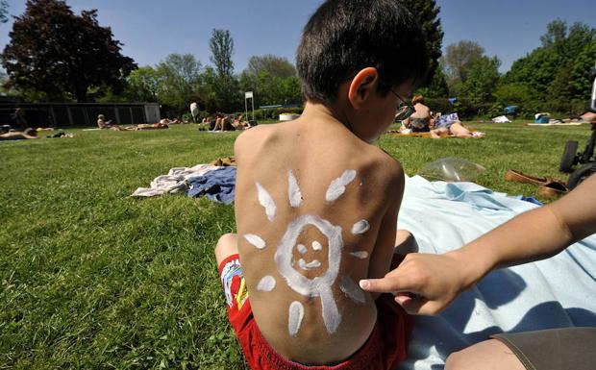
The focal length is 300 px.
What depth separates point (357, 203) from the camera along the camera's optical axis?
101 centimetres

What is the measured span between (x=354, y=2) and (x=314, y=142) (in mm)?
599

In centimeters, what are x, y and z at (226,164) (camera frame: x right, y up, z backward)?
(-129, 36, -537)

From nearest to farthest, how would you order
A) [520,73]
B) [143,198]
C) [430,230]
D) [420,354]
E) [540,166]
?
[420,354]
[430,230]
[143,198]
[540,166]
[520,73]

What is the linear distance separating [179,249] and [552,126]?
20.4m

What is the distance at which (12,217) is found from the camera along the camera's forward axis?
3.35 metres

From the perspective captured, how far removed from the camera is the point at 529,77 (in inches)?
1672

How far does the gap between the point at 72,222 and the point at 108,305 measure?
1.79m

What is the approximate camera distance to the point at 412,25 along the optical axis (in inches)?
46.0

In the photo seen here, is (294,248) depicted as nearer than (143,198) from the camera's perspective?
Yes

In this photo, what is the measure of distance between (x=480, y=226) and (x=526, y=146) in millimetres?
6511

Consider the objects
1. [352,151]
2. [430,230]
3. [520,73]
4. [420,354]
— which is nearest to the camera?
[352,151]

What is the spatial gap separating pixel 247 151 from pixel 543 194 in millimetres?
3935

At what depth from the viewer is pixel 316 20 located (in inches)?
47.8

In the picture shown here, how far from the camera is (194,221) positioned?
3004 millimetres

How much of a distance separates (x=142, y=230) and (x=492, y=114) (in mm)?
29678

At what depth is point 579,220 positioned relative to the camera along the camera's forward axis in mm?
955

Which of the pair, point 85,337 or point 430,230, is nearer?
point 85,337

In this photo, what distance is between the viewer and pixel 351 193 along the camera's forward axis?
100cm

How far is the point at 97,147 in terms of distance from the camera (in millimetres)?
9625

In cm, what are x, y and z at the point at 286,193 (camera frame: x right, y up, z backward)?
(-4, -3, -102)

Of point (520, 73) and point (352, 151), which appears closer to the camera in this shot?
point (352, 151)

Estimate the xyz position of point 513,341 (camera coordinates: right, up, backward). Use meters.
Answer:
(0.67, -0.49, -0.93)
